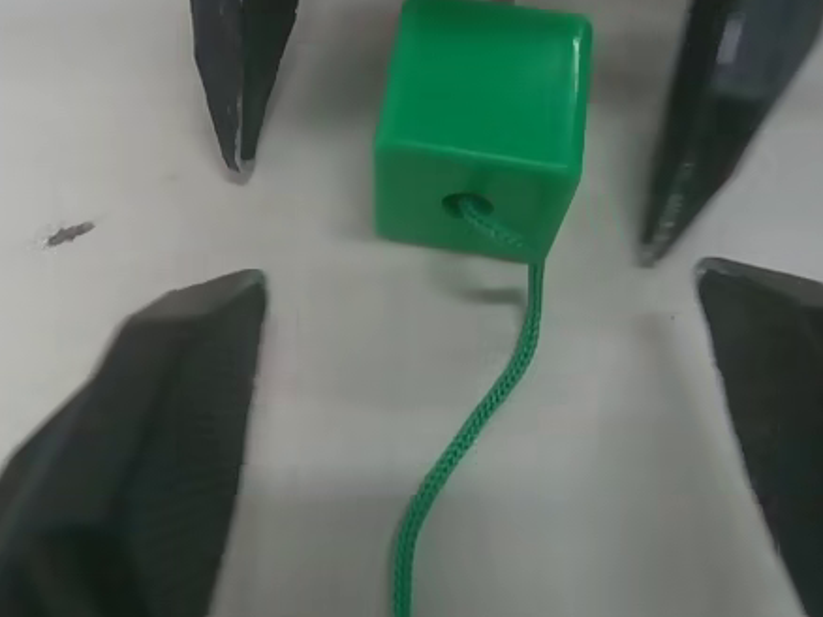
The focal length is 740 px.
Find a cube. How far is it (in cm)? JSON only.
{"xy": [481, 119], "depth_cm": 10.0}
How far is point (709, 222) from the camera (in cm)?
12.3
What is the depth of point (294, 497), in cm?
10.0
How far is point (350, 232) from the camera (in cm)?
12.1
